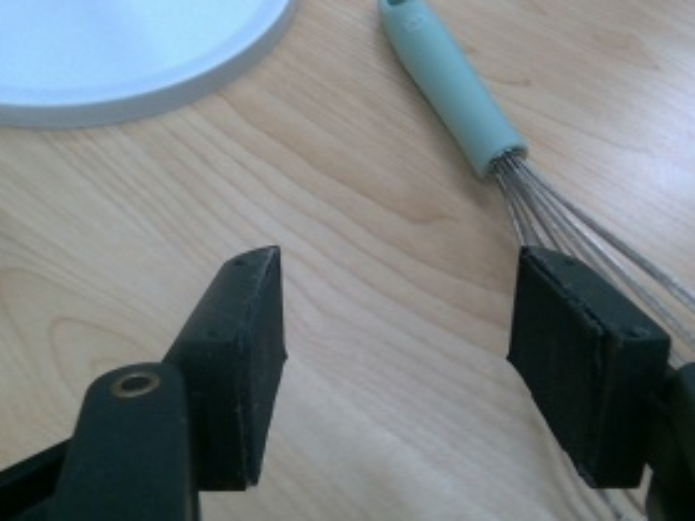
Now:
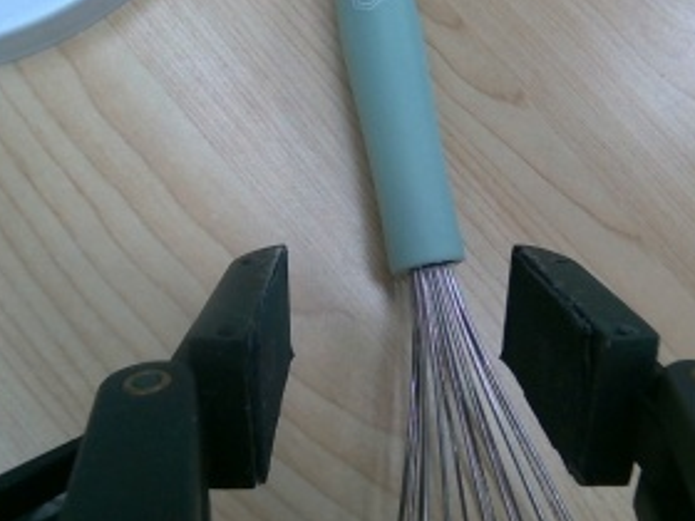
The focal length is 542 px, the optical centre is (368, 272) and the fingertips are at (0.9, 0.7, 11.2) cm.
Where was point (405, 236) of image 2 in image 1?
[478, 140]
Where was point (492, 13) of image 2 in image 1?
[492, 42]
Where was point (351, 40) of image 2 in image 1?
[408, 51]
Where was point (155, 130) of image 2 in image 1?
[288, 127]
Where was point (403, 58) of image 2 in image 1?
[449, 48]
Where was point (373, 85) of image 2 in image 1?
[434, 68]
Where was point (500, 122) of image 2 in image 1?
[519, 96]
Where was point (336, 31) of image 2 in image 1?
[394, 63]
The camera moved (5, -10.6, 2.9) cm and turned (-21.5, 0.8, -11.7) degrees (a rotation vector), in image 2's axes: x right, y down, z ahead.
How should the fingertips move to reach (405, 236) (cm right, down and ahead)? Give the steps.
Match in image 1: (478, 140)
Lens distortion: small
Without the rotation = (478, 140) rotated by (21.5, -0.8, 11.7) degrees = (541, -76)
Disparity in y = -76 - 236 = -312 px
Pixels from centre = -76 - 272 = -348 px
Depth = (focal length * move down - pixels from centre * move ahead) / disparity = (542 * (-10.6) - (-348) * 2.9) / (-312) = (-5745.2 - (-1009.2)) / (-312) = -4736 / (-312) = 15.2 cm
Right of the camera = (x - centre x) * depth / focal length = (405 - 368) * 15.2 / 542 = 1.0 cm
Down from the camera = (y - centre y) * depth / focal length = (236 - 272) * 15.2 / 542 = -1.0 cm
From the fingertips = (right, down, depth) - fingertips = (1.0, -1.0, 15.2) - (0.9, 0.7, 11.2) = (0.1, -1.7, 4.0) cm
Between the fingers? no
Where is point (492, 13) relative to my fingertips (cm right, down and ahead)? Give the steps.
Match in image 1: (492, 42)
Lens distortion: small
Without the rotation = (492, 42) rotated by (21.5, -0.8, 11.7) degrees = (597, -214)
Disparity in y = -214 - 13 = -227 px
Pixels from centre = -214 - 272 = -486 px
Depth = (focal length * move down - pixels from centre * move ahead) / disparity = (542 * (-10.6) - (-486) * 2.9) / (-227) = (-5745.2 - (-1409.4)) / (-227) = -4335.8 / (-227) = 19.1 cm
Right of the camera = (x - centre x) * depth / focal length = (492 - 368) * 19.1 / 542 = 4.4 cm
Down from the camera = (y - centre y) * depth / focal length = (13 - 272) * 19.1 / 542 = -9.1 cm
From the fingertips = (right, down, depth) - fingertips = (4.4, -9.1, 19.1) - (0.9, 0.7, 11.2) = (3.5, -9.8, 7.9) cm
Between the fingers? no
